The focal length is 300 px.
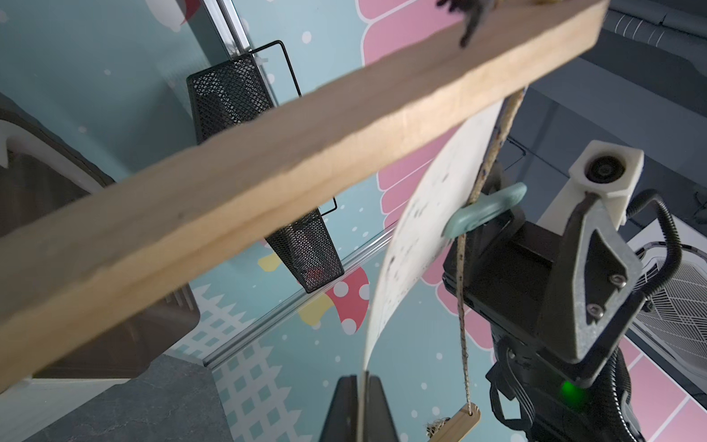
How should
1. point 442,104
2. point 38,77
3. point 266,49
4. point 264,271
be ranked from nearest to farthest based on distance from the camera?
point 442,104 → point 38,77 → point 266,49 → point 264,271

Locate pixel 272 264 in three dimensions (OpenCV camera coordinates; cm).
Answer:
(-20.4, 10.2, 75.3)

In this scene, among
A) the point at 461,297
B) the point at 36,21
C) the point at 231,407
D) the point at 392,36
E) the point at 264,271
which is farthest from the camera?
the point at 231,407

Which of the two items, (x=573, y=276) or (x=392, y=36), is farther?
(x=392, y=36)

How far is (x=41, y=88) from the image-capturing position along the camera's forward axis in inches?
12.34

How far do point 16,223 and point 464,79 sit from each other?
257mm

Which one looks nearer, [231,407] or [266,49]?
[266,49]

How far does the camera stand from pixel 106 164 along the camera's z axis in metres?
0.393

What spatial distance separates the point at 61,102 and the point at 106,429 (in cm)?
41.3

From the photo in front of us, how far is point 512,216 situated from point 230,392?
89.7 centimetres

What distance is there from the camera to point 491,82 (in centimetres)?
6.9

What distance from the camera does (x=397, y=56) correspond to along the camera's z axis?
0.074 metres

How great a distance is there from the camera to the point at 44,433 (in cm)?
34.8

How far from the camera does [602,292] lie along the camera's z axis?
5.17 inches

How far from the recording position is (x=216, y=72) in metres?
0.361

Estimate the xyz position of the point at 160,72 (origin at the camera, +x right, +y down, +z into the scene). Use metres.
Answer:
(-0.234, -0.168, 0.364)

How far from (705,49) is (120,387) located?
246.0 centimetres

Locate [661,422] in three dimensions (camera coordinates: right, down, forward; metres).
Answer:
(0.667, 0.409, 0.643)

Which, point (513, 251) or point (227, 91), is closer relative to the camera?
point (513, 251)

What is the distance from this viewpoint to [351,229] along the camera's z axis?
0.856 meters

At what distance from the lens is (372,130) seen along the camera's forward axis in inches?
2.37

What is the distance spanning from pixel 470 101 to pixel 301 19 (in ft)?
1.436

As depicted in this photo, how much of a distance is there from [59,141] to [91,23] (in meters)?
0.124
